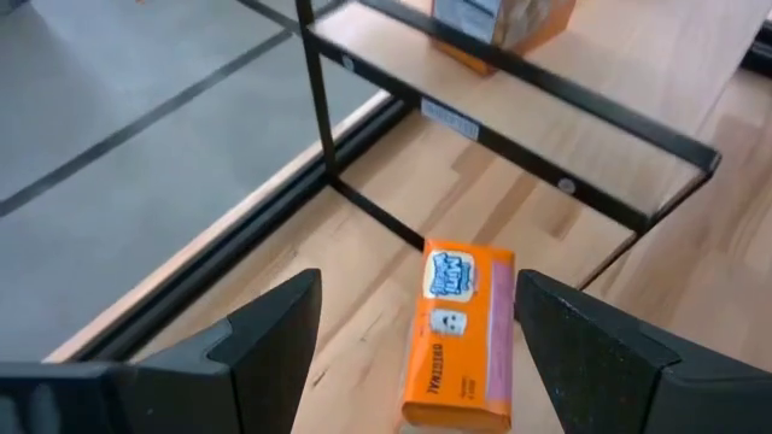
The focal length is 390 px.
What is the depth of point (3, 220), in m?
1.34
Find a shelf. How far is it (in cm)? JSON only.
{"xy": [507, 133], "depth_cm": 17.5}
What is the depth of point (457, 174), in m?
0.35
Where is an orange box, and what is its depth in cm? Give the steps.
Pixel: (465, 332)
Endpoints: (412, 331), (512, 340)
Size in pixels = √((512 − 412)² + (340 − 331)²) = 100 px
Real size ≈ 3.8 cm
Depth = focal length × real size ÷ size in pixels = 390 × 3.8 ÷ 100 = 14.8 cm
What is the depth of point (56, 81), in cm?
171.9
